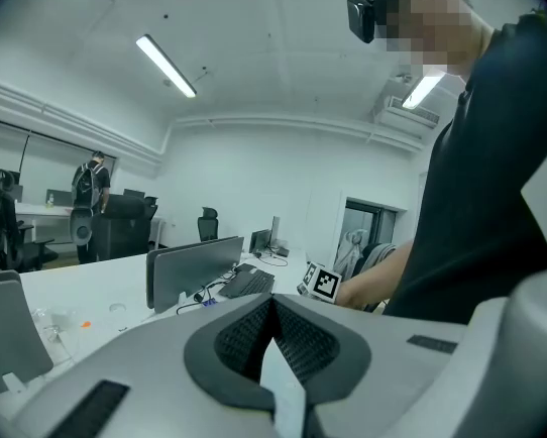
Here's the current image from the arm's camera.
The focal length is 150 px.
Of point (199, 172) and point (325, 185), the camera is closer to point (325, 185).
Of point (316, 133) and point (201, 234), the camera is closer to point (201, 234).
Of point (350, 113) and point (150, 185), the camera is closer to point (350, 113).
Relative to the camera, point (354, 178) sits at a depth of 2.43 m.
